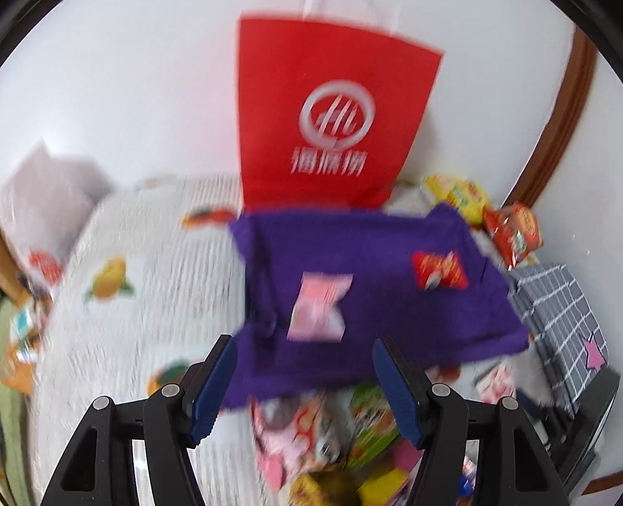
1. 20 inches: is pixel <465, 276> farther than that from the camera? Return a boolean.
false
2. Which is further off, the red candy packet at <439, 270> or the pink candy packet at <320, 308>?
the red candy packet
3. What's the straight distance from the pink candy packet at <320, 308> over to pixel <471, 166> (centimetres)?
50.4 centimetres
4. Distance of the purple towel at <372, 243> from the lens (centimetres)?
33.7 centimetres
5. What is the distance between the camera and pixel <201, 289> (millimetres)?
263 millimetres
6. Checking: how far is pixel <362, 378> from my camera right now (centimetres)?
18.8 centimetres
